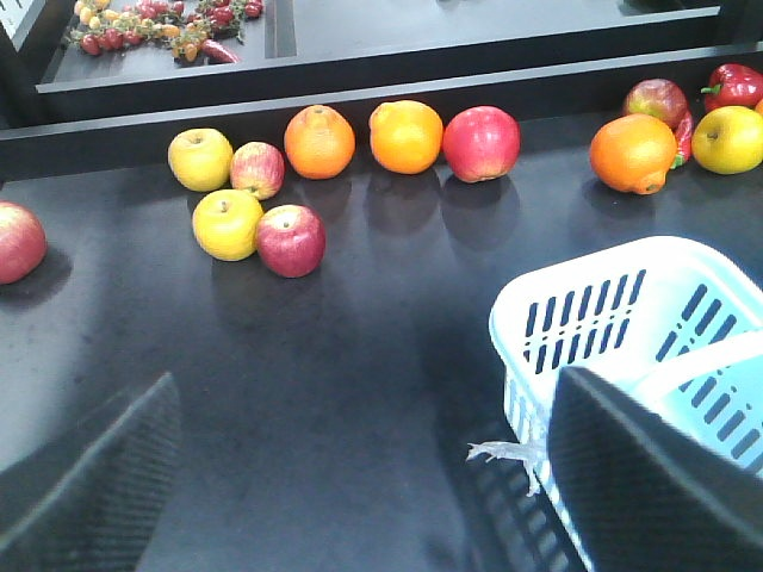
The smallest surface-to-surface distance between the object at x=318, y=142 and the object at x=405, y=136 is 2.3 cm.
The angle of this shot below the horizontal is 51°.
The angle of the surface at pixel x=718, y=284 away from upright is 21°.
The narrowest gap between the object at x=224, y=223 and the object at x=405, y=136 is 16.3 cm.
